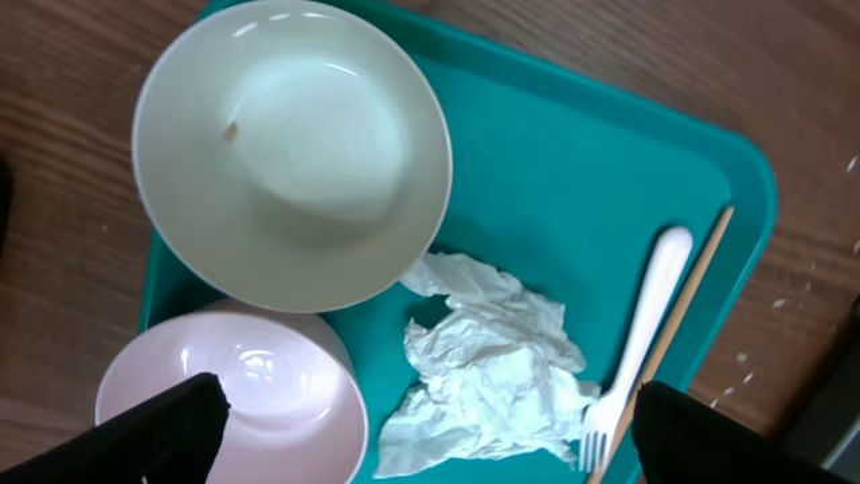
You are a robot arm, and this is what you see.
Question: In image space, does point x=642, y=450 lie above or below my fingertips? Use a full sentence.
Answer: In the image, point x=642, y=450 is below the fingertips.

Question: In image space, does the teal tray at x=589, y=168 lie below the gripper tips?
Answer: No.

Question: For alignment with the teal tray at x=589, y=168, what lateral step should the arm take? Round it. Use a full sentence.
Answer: The horizontal offset in the image from the tool tip to the teal tray is 3 inches right.

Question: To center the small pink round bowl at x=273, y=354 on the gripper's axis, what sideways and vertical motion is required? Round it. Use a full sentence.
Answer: The alignment correction needed for the small pink round bowl at x=273, y=354 in gripper coordinates is 3 inches left and 3 inches down.

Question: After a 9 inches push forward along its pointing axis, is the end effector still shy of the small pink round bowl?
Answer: No

